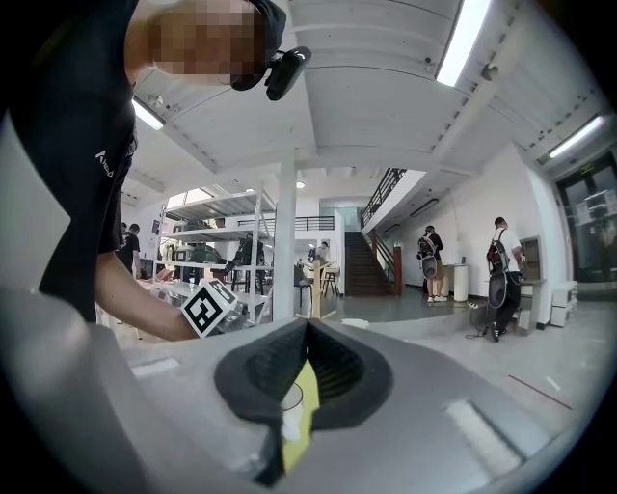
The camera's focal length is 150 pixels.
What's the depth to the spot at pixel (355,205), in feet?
The spot at pixel (355,205) has a depth from the camera of 21.4 feet.
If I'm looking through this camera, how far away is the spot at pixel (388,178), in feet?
From the lens, the spot at pixel (388,178) is about 14.3 feet away.
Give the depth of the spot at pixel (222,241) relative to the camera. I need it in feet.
The scene depth at the spot at pixel (222,241) is 7.6 feet.
